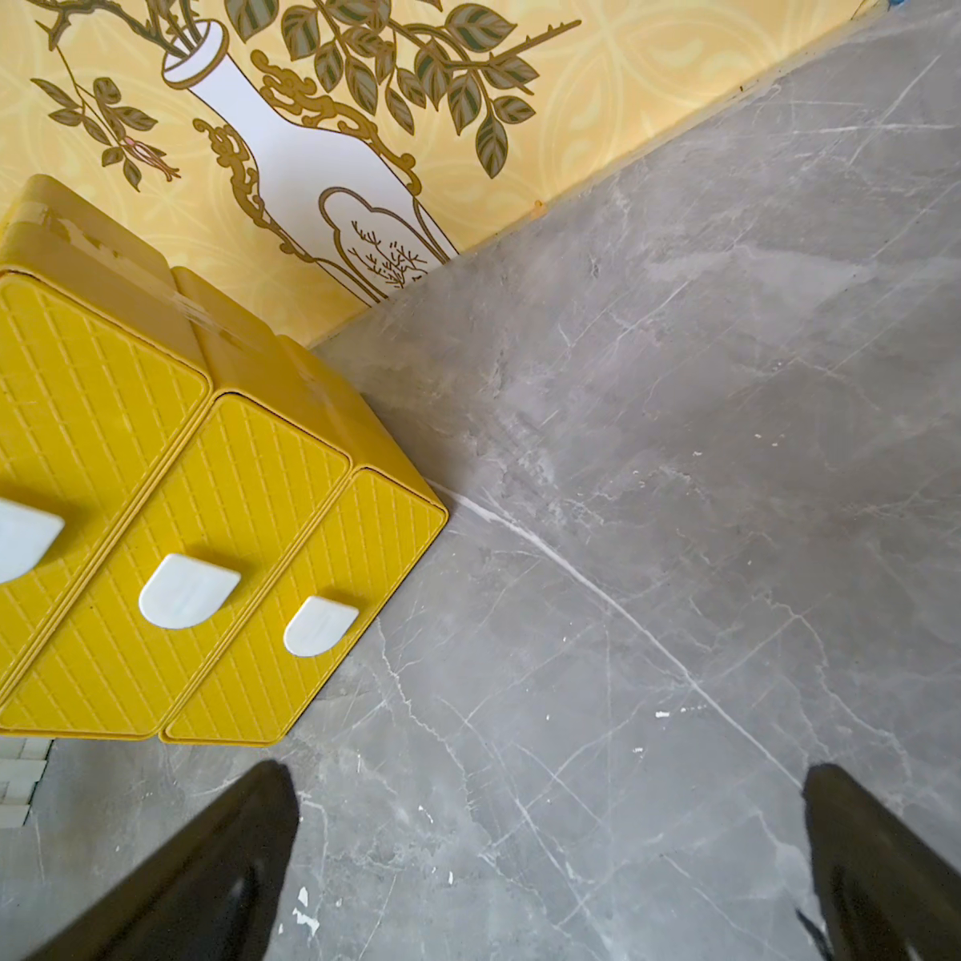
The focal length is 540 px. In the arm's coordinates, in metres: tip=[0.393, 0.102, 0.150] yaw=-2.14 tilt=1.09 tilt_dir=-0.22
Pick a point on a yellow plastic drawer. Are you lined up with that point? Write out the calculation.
Yellow plastic drawer: pixel (367, 542)
Going straight down, the gripper lands at: (751, 807)
Offset right in the image ≈ -0.180 m
Offset up in the image ≈ 0.123 m
Image right, in the arm's axes = (cos(yaw), sin(yaw)) = (cos(-2.14), sin(-2.14)) = (-0.539, -0.842)
Image up, in the arm's axes = (-sin(yaw), cos(yaw)) = (0.842, -0.539)
Move = offset right × image right + offset up × image up = -0.180 × (-0.539, -0.842) + 0.123 × (0.842, -0.539) = (0.201, 0.085) m
New position = tip + move = (0.393, 0.102) + (0.201, 0.085) = (0.594, 0.187) m
Distance to move = √(0.201² + 0.085²) = 0.218 m
Lined up (within 0.02 m)? 0.218 ≥ 0.02, so no
